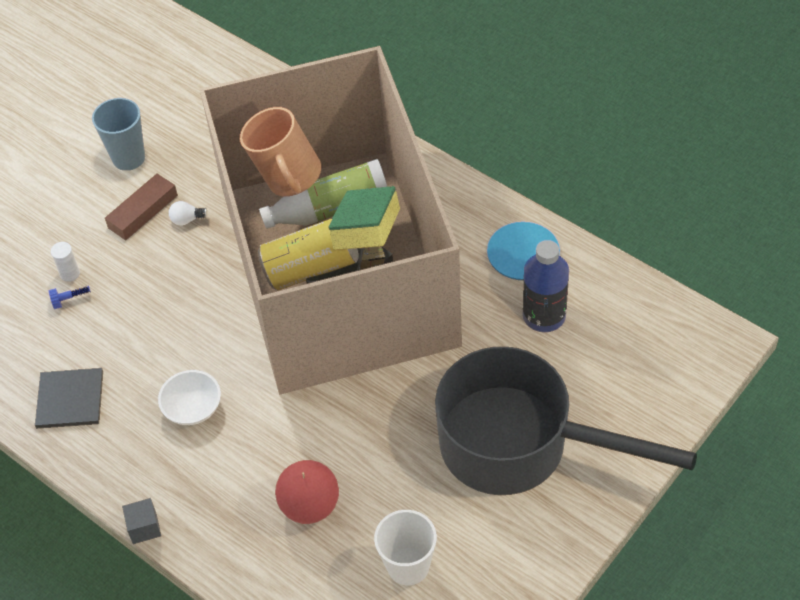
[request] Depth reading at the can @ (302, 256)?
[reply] 1.94 m
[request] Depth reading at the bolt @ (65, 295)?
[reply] 2.09 m
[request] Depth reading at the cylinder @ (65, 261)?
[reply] 2.09 m
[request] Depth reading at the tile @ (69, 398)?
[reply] 2.00 m
